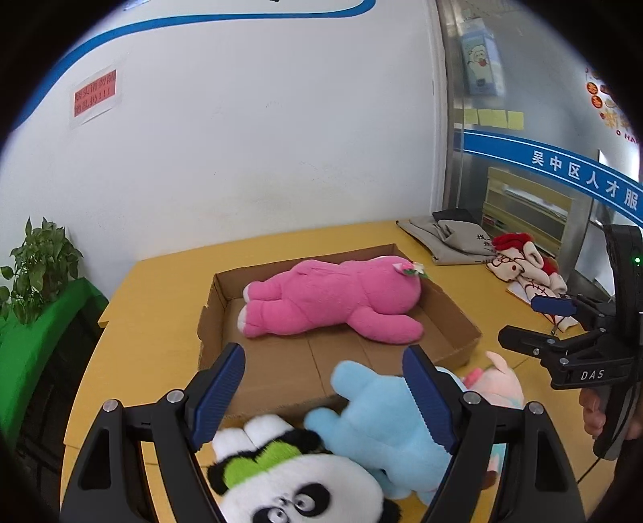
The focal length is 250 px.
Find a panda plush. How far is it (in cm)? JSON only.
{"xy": [297, 487], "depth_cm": 15.0}
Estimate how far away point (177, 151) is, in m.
0.647
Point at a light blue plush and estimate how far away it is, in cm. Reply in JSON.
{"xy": [386, 419], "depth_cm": 21.2}
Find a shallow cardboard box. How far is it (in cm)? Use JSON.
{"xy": [454, 318], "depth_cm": 39.8}
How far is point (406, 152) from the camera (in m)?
0.858
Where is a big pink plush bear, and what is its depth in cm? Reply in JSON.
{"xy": [333, 298], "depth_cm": 42.3}
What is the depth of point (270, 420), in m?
0.243
